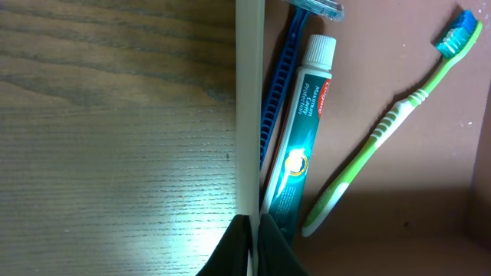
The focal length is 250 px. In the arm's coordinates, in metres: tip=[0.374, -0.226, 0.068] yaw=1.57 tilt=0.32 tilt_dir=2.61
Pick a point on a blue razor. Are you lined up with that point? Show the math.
Blue razor: at (285, 65)
Where the gripper would land: (227, 167)
Gap right in the picture ≈ 0.034 m
Gap up in the picture ≈ 0.067 m
Picture right, in the arm's axes = (cos(yaw), sin(yaw)) = (cos(1.57), sin(1.57)) = (0.001, 1.000)
Picture up, in the arm's axes = (-sin(yaw), cos(yaw)) = (-1.000, 0.001)
Move = gap right × picture right + gap up × picture up = 0.034 × (0.001, 1.000) + 0.067 × (-1.000, 0.001) = (-0.067, 0.034) m
New position = tip + move = (0.374, -0.226) + (-0.067, 0.034) = (0.307, -0.192) m
Length of the move = √((-0.067)² + 0.034²) = 0.075 m
Lined up (within 0.02 m)? 0.075 ≥ 0.02, so no
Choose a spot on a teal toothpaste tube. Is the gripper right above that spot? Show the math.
Teal toothpaste tube: at (301, 138)
Where the gripper would land: (227, 167)
Gap right in the picture ≈ 0.042 m
Gap up in the picture ≈ 0.024 m
Picture right, in the arm's axes = (cos(yaw), sin(yaw)) = (cos(1.57), sin(1.57)) = (0.001, 1.000)
Picture up, in the arm's axes = (-sin(yaw), cos(yaw)) = (-1.000, 0.001)
Move = gap right × picture right + gap up × picture up = 0.042 × (0.001, 1.000) + 0.024 × (-1.000, 0.001) = (-0.024, 0.042) m
New position = tip + move = (0.374, -0.226) + (-0.024, 0.042) = (0.350, -0.184) m
Length of the move = √((-0.024)² + 0.042²) = 0.048 m
Lined up (within 0.02 m)? 0.048 ≥ 0.02, so no
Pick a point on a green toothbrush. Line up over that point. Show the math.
Green toothbrush: at (383, 131)
Where the gripper would land: (227, 167)
Gap right in the picture ≈ 0.106 m
Gap up in the picture ≈ 0.025 m
Picture right, in the arm's axes = (cos(yaw), sin(yaw)) = (cos(1.57), sin(1.57)) = (0.001, 1.000)
Picture up, in the arm's axes = (-sin(yaw), cos(yaw)) = (-1.000, 0.001)
Move = gap right × picture right + gap up × picture up = 0.106 × (0.001, 1.000) + 0.025 × (-1.000, 0.001) = (-0.025, 0.106) m
New position = tip + move = (0.374, -0.226) + (-0.025, 0.106) = (0.349, -0.120) m
Length of the move = √((-0.025)² + 0.106²) = 0.109 m
Already lined up (within 0.02 m)? 0.109 ≥ 0.02, so no
